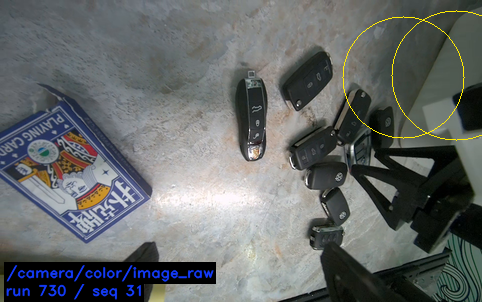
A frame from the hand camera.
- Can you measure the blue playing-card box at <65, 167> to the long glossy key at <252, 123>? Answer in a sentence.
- The Euclidean distance from the blue playing-card box at <65, 167> to the long glossy key at <252, 123> measures 147mm.
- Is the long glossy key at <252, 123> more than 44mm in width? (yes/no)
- No
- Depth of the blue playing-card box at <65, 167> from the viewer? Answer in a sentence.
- The estimated depth of the blue playing-card box at <65, 167> from the camera is 118mm.
